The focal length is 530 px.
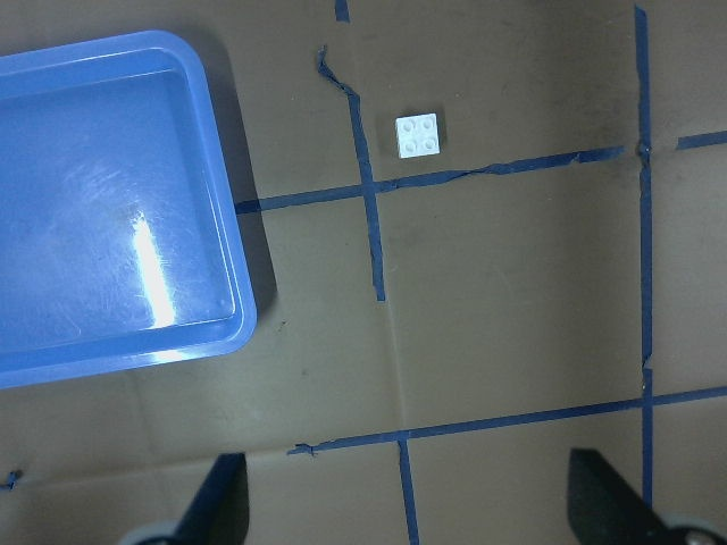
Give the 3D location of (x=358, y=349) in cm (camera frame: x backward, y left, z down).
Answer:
(-49.0, 1.1, 7.5)

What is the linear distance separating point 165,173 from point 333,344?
211 mm

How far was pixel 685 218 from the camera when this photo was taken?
46.4cm

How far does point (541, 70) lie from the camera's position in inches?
17.07

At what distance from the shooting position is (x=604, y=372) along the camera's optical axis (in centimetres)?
49.9

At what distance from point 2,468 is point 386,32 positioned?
54.8 cm

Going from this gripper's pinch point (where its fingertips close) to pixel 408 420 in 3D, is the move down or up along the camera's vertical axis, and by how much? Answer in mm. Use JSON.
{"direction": "down", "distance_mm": 87}

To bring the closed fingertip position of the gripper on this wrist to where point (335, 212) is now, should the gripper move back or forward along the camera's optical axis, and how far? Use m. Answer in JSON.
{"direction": "forward", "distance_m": 0.299}

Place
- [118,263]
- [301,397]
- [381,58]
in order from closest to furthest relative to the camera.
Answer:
[381,58], [118,263], [301,397]

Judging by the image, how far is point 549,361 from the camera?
495 millimetres

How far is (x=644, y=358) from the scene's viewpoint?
496mm

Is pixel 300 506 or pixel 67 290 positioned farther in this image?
pixel 300 506

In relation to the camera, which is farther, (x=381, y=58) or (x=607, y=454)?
(x=607, y=454)

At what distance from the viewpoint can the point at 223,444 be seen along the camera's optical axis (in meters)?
0.511

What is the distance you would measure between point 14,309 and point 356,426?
333 millimetres

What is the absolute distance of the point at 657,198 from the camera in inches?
18.10

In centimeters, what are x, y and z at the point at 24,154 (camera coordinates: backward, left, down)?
(-44.3, 29.3, -9.7)

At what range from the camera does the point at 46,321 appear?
0.479m

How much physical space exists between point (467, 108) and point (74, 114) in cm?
32.8

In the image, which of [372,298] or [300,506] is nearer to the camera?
[372,298]

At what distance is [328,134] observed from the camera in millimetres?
443

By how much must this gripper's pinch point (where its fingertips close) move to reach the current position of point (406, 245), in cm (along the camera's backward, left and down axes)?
(-30.7, -2.1, -8.1)

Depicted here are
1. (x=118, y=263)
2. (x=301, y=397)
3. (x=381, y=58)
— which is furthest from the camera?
(x=301, y=397)

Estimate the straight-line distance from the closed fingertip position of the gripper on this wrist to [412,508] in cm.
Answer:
41.5

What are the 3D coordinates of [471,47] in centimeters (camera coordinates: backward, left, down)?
(-42.9, -8.3, -18.1)

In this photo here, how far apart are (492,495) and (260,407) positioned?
249 mm

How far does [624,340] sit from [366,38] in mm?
356
